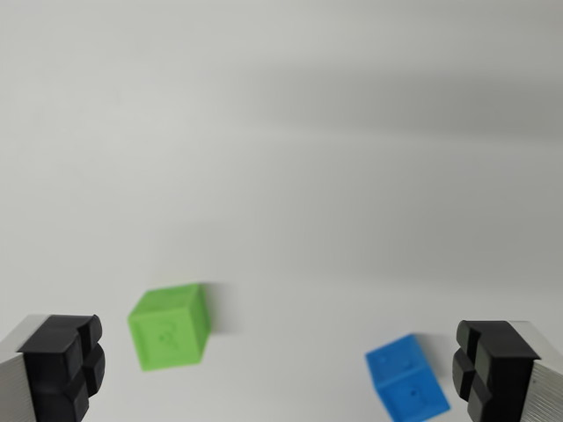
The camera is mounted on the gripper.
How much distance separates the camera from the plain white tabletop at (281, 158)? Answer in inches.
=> 15.8
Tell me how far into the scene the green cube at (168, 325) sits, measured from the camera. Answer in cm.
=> 38.9
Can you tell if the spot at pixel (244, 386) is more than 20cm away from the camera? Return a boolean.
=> true
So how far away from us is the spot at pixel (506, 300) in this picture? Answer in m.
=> 0.432
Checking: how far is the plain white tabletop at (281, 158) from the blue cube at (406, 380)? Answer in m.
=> 0.230
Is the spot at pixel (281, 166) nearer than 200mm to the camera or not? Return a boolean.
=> false
